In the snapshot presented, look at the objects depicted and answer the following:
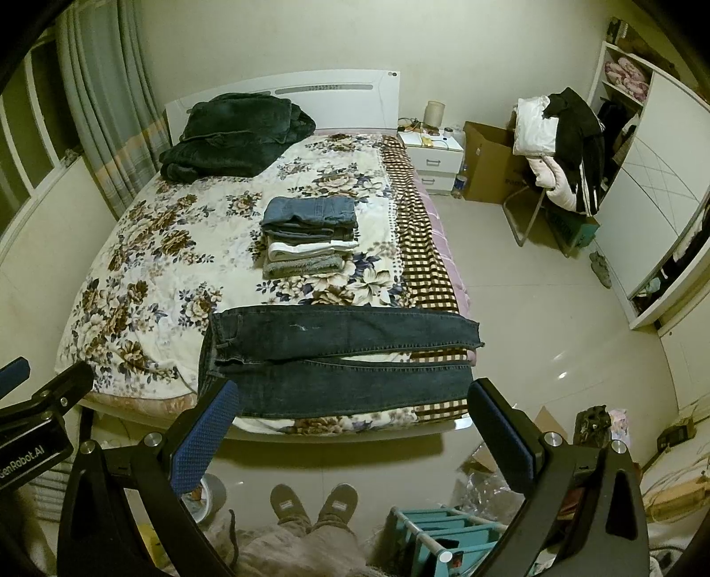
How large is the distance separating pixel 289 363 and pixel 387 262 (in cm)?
45.5

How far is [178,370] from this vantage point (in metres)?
0.685

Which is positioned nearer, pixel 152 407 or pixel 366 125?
pixel 152 407

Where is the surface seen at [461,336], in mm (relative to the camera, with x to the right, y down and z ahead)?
(328, 106, 770)

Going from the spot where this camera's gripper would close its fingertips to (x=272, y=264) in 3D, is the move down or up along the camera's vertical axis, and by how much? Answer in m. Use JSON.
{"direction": "up", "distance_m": 0.155}

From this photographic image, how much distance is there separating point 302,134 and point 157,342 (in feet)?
4.825

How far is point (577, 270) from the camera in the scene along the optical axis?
5.201ft

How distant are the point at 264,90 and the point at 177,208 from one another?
3.475ft

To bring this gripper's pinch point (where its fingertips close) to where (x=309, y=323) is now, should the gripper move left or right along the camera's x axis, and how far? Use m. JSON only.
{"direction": "left", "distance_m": 0.123}

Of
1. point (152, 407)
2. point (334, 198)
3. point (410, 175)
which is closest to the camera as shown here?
point (152, 407)

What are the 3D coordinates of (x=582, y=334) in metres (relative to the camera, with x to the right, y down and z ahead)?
(1.480, 0.214, 1.274)

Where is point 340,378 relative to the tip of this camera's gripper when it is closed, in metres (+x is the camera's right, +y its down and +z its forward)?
(-0.033, 0.172, 0.584)

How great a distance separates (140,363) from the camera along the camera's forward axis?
68.4cm

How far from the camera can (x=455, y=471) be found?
92.4cm

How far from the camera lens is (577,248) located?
67.76 inches

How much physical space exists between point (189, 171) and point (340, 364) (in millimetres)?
1330

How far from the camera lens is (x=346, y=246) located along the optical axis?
875mm

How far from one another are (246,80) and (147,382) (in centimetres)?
189.2

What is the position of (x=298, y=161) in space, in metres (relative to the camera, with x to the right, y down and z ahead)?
(-0.295, -0.765, 1.335)

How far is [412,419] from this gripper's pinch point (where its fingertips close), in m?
0.627

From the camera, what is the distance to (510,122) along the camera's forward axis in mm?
1534

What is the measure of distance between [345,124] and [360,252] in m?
1.295

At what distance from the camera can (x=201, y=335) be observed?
2.456ft

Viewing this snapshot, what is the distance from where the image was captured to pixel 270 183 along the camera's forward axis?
1202 mm

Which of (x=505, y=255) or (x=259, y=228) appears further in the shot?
(x=505, y=255)

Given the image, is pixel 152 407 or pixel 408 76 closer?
pixel 152 407

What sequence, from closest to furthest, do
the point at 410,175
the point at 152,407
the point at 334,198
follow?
1. the point at 152,407
2. the point at 334,198
3. the point at 410,175
